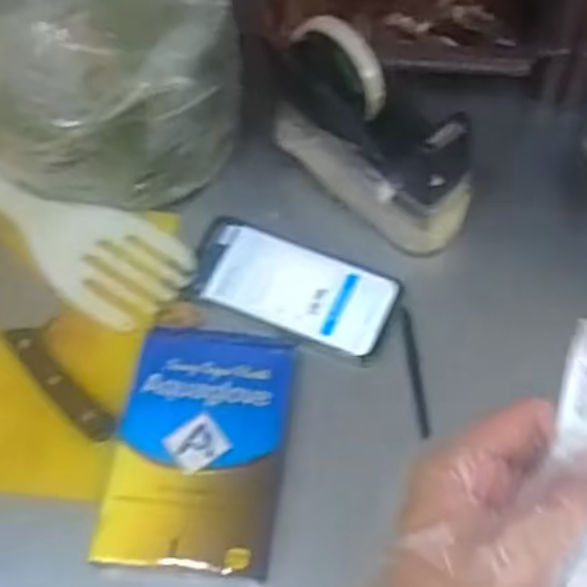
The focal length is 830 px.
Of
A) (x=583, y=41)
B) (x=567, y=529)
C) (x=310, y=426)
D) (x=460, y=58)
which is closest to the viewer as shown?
(x=567, y=529)

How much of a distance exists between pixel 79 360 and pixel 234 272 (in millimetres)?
136

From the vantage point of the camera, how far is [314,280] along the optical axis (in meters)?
0.669

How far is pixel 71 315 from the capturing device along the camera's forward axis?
2.184 feet

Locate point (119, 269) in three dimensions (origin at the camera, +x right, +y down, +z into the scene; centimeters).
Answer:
(-13.2, -1.6, 67.0)

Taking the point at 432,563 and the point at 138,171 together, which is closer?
the point at 432,563

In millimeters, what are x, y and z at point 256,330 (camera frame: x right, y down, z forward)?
(-27, 29, 648)

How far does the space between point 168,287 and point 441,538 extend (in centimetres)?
42.0

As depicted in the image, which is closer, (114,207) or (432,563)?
(432,563)

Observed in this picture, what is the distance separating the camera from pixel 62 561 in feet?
2.211

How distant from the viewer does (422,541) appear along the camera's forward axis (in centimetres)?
28.6

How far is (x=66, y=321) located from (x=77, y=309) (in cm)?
1.3

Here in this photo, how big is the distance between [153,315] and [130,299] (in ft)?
0.072

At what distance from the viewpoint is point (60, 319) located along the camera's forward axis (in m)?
0.671

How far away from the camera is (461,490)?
0.296m

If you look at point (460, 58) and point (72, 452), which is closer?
point (72, 452)

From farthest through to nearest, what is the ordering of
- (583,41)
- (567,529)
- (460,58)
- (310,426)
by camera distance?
(460,58) → (583,41) → (310,426) → (567,529)

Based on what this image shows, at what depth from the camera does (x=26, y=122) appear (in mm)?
628

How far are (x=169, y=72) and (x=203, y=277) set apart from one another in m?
0.152

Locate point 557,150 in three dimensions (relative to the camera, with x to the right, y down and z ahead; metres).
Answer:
(0.248, -0.134, 0.777)

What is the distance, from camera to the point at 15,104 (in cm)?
62.8

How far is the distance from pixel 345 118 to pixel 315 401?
0.703 feet

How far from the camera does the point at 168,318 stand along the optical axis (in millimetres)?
654
